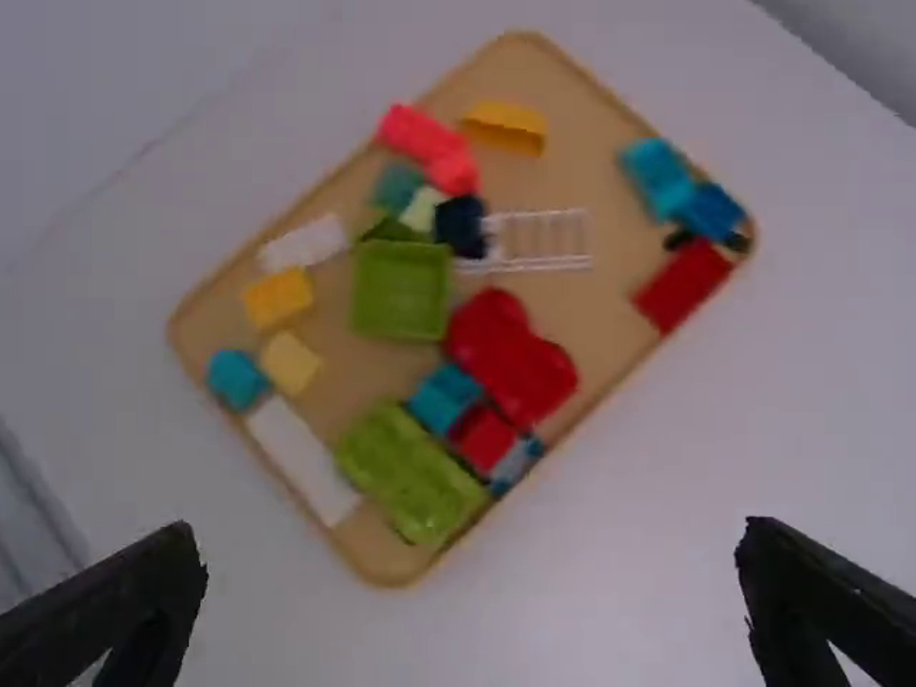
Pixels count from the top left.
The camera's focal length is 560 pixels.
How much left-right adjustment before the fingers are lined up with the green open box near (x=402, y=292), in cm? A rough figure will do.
left 5

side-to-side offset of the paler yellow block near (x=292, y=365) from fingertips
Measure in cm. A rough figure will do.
left 12

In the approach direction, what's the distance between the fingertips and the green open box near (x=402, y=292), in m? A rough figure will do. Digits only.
0.29

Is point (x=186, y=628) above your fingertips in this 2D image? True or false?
False

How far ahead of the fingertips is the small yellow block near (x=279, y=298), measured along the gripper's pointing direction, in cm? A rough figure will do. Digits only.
30

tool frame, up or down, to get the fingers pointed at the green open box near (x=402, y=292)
down

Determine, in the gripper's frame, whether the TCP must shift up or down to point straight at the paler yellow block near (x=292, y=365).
down

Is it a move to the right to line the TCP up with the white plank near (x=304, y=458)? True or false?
False

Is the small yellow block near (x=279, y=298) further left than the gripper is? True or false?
True

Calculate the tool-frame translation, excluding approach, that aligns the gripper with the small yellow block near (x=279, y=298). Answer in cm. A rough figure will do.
left 14 and down 7

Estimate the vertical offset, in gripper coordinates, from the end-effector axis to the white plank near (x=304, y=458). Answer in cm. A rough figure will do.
down 16

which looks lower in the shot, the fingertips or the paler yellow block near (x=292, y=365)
The fingertips

